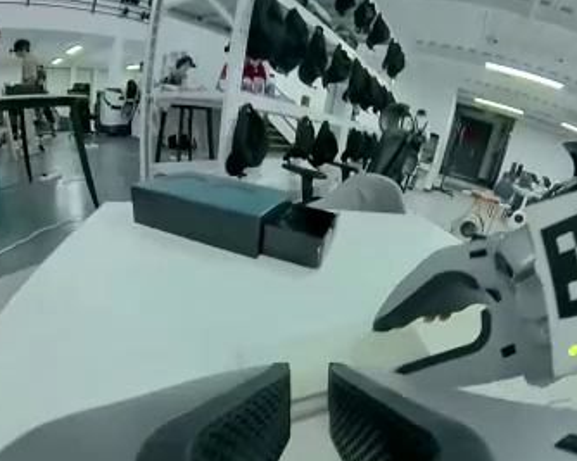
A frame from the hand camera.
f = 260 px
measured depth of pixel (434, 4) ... 227 centimetres.
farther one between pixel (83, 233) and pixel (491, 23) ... Pixel (491, 23).
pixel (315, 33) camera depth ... 100 centimetres.
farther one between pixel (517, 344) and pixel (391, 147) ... Pixel (391, 147).
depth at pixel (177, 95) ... 100 centimetres.
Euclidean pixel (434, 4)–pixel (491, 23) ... 81 centimetres.
